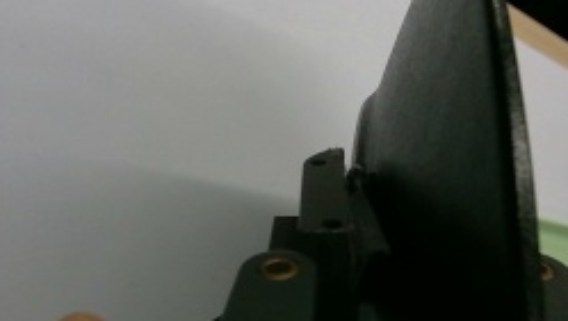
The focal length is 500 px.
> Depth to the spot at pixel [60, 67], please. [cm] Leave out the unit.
22.9
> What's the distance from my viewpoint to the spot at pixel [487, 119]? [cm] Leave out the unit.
6.4
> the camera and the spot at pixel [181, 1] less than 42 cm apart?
Yes
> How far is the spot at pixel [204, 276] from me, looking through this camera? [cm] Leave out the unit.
22.4
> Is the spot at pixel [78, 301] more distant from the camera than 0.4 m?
No
